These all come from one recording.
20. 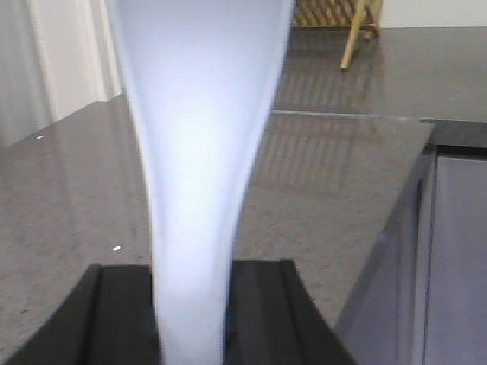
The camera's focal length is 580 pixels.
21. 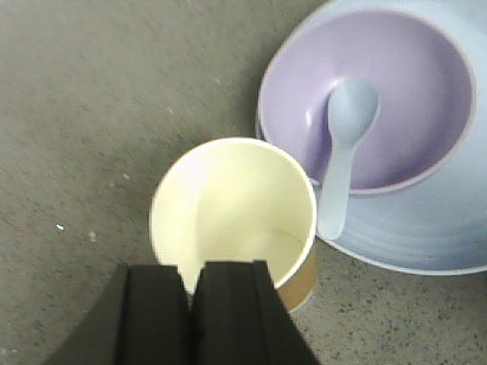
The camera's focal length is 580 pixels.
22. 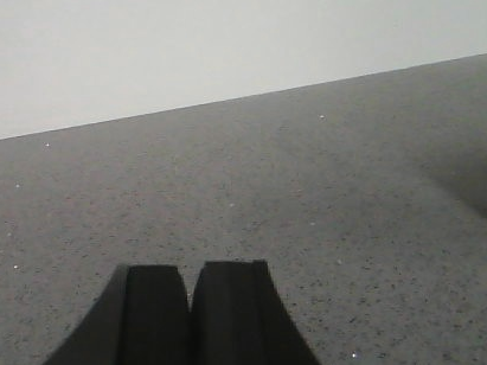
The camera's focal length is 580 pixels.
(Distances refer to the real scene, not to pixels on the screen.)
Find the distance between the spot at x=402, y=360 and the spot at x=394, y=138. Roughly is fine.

11in

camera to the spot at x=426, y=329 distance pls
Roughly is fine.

11in

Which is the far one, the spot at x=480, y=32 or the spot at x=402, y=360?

The spot at x=480, y=32

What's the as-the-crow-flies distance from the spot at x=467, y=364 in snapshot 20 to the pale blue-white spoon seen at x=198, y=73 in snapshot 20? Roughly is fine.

41in

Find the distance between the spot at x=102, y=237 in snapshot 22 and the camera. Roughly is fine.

16in

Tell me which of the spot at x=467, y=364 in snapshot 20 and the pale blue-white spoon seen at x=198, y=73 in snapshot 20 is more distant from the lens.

The spot at x=467, y=364 in snapshot 20

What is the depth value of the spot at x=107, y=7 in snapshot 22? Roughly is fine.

25in

